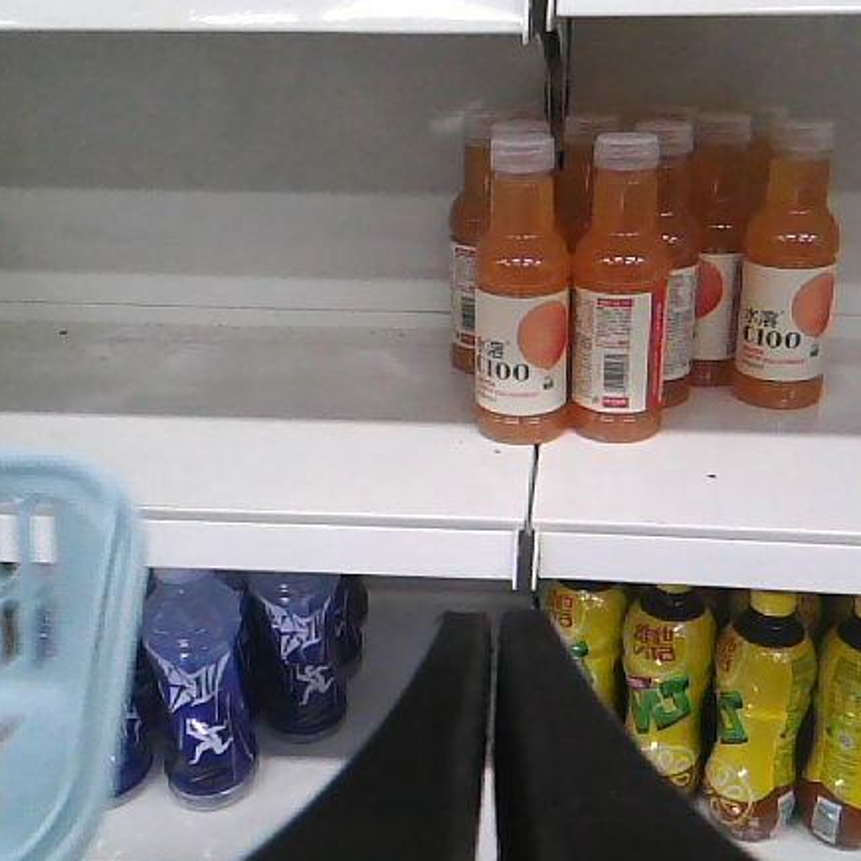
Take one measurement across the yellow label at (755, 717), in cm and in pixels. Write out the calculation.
Physical size ≈ 5.6 cm
Endpoints: (717, 712), (799, 724)
Apparent size = sqrt((799 - 717)^2 + (724 - 712)^2) = 83 px
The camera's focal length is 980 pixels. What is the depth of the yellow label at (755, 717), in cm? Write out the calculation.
Distance = focal length * physical size / apparent size = 980 * 5.6 / 83 = 66.1 cm
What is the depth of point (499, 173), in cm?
60.3
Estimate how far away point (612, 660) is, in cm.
74.6
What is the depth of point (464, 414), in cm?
70.8
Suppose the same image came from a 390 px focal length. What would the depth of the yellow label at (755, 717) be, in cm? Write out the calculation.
Distance = focal length * physical size / apparent size = 390 * 5.6 / 83 = 26.3 cm
